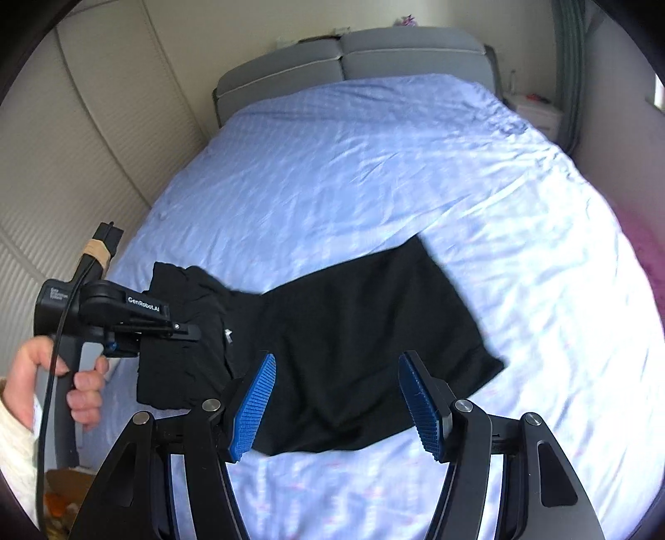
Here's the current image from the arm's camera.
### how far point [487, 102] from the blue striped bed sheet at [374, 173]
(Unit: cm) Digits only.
89.7

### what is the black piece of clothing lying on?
on the bed

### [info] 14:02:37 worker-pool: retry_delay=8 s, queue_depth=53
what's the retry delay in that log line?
the retry delay is 8 s.

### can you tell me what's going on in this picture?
a black garment is laid out on a bed with a light blue sheet, with a gripper's two fingers in front and a hand holding another gripper device at the left.

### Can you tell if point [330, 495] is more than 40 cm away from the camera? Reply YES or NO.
NO

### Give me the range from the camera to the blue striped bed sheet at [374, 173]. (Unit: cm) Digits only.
59.1

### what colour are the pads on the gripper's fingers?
the pads are blue.

